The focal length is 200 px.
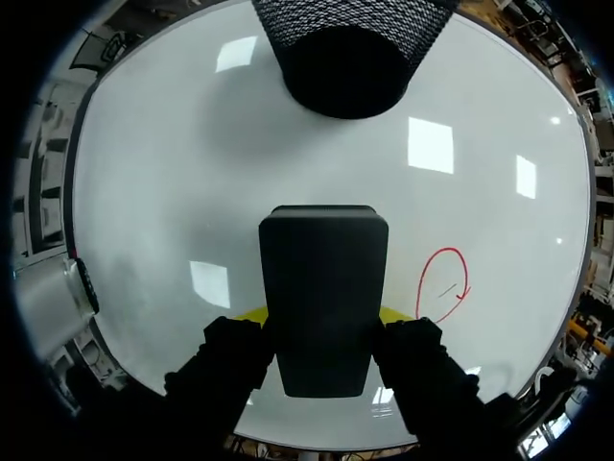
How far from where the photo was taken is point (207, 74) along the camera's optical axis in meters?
0.11

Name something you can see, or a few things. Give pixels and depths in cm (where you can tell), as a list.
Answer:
- dark rectangular block eraser [323,299]: 7.9 cm
- black mesh cup [350,49]

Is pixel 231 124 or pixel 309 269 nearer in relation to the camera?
pixel 309 269

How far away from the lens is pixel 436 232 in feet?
0.37

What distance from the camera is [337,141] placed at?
110 millimetres

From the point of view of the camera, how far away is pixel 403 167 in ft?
0.36

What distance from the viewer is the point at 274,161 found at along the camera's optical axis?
0.11 metres

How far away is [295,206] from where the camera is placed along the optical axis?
0.295 feet

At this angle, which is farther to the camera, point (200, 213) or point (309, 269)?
point (200, 213)

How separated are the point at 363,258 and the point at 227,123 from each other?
11.9 centimetres

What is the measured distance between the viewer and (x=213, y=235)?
4.89 inches

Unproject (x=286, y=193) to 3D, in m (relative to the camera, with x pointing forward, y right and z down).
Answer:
(0.117, -0.019, -0.022)

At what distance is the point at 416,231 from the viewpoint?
0.376 feet

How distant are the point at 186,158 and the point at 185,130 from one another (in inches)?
0.95

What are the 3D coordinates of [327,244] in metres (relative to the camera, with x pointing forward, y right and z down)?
(0.074, 0.003, 0.005)

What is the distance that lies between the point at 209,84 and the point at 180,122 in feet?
0.12

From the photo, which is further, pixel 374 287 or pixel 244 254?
pixel 244 254

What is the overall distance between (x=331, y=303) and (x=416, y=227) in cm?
7.2
